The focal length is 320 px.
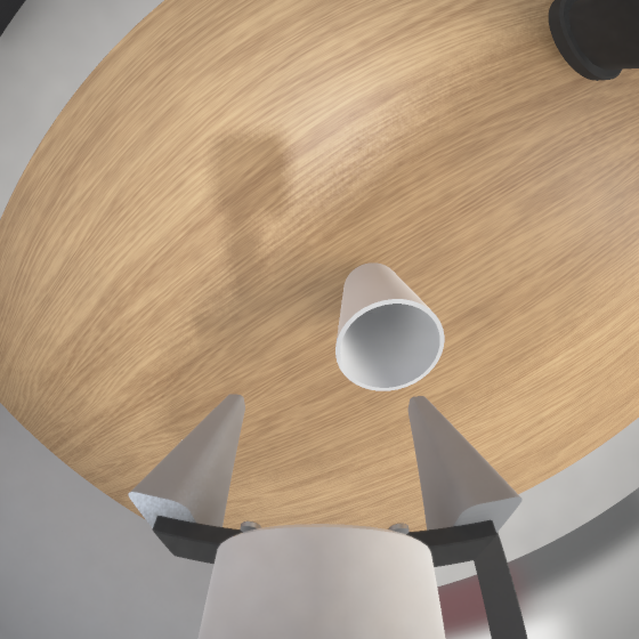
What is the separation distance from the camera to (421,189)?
0.235 metres

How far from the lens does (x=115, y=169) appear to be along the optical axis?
0.725 ft

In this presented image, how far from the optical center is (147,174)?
22.6 centimetres

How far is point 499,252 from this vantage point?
25.9 centimetres

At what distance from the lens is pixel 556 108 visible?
18.7 centimetres

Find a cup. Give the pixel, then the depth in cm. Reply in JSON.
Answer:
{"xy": [385, 331], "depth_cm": 26.4}

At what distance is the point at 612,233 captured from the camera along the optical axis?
240mm

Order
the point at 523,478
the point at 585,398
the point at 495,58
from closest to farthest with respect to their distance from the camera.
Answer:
the point at 495,58 < the point at 585,398 < the point at 523,478

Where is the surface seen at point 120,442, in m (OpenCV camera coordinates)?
(-0.303, 0.186, 0.403)

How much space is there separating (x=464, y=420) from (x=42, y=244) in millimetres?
535

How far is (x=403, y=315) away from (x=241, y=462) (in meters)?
0.307

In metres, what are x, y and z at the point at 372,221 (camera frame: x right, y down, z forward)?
(0.043, -0.078, 0.250)

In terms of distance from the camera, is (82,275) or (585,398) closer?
(82,275)

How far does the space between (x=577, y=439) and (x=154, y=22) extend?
0.785 metres

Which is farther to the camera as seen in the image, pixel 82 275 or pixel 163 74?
pixel 82 275

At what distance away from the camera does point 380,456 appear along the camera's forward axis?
0.399m

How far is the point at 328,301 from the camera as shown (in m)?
0.286

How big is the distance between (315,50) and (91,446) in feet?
1.990
